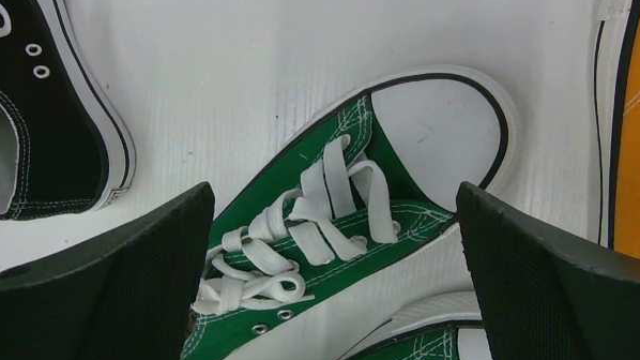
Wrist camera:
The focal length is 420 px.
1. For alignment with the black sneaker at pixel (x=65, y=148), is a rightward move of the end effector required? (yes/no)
no
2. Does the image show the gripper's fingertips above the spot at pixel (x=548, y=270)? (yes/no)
yes
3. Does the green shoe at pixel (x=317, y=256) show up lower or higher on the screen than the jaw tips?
lower
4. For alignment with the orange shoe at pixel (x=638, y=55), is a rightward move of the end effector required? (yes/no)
yes
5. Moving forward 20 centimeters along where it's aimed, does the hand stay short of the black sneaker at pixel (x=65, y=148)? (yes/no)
no
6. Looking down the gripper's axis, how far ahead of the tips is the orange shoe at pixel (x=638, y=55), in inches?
2.4 inches
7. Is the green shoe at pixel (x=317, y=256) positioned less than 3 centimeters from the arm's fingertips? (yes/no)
no
